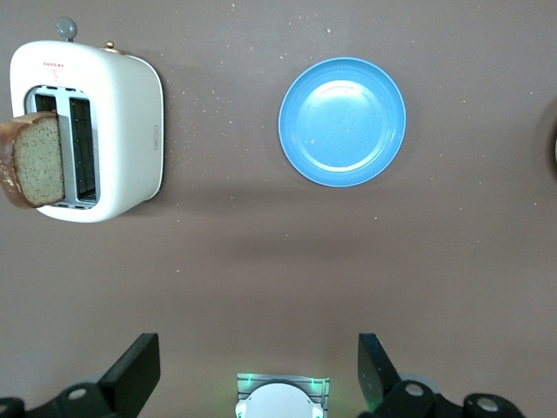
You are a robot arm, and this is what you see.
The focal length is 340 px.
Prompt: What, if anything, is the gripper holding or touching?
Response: The gripper isn't holding or touching anything.

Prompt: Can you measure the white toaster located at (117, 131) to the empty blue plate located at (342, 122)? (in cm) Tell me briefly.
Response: Best guess: 33.2 cm.

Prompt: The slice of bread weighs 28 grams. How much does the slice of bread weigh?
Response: The slice of bread weighs 28 grams.

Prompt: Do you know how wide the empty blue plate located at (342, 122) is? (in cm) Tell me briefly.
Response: That'd be about 19.9 cm.

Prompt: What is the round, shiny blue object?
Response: It is an empty blue plate.

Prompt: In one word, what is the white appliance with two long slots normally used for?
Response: Toasting

